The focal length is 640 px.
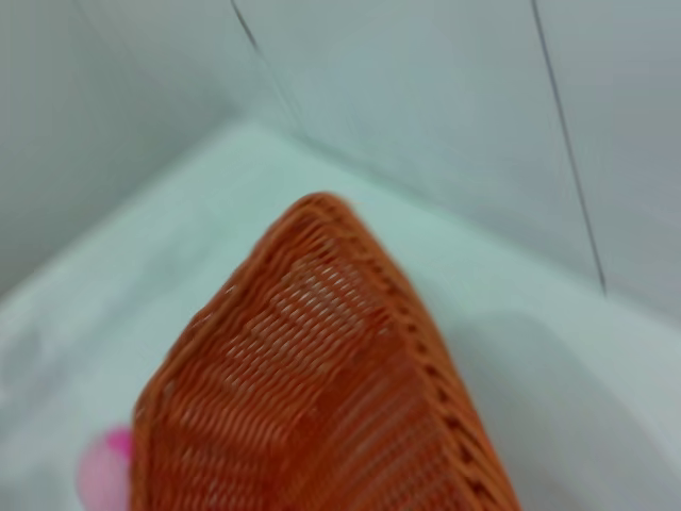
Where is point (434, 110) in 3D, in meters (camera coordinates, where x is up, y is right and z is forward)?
(0.100, 0.059, 0.439)

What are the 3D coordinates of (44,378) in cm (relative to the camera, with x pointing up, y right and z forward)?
(-11.8, -29.4, 63.1)

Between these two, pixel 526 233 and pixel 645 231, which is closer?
pixel 645 231

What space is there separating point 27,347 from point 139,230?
6.87 inches

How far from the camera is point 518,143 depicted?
38.7cm

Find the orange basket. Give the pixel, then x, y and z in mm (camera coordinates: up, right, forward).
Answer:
(310,394), at (-102, -28, 480)

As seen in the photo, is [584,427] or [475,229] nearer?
[584,427]

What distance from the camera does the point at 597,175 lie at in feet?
1.155

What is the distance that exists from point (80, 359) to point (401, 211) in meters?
0.341

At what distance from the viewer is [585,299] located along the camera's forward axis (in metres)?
0.443

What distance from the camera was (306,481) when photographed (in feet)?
1.464

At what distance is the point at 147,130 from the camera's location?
88.3 cm

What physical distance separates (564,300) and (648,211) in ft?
0.397

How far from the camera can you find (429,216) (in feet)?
1.856

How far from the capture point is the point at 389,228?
22.77 inches

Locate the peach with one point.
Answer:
(103, 473)

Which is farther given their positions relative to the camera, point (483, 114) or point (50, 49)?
point (50, 49)

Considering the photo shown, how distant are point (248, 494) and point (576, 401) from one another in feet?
0.745

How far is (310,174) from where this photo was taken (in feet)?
2.274
